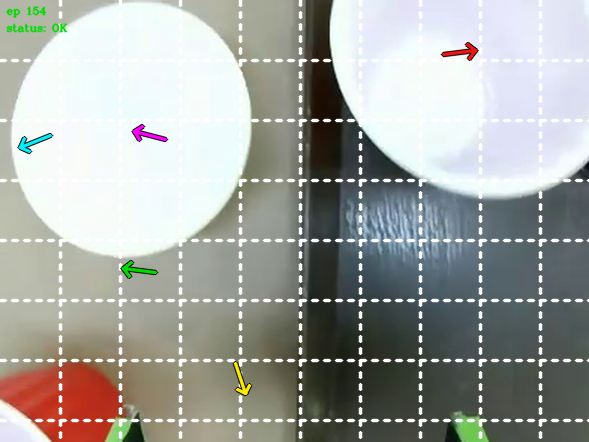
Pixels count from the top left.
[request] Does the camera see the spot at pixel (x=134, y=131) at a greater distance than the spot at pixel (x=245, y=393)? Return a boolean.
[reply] False
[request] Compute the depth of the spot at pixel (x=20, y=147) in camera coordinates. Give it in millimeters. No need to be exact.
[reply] 227 millimetres.
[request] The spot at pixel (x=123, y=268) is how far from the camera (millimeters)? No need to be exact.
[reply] 279 millimetres.
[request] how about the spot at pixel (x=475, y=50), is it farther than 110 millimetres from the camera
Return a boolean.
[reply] True
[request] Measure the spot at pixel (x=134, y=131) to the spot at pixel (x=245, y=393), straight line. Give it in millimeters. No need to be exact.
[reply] 148 millimetres.
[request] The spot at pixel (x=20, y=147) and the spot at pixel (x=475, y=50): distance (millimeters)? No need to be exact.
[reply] 224 millimetres.
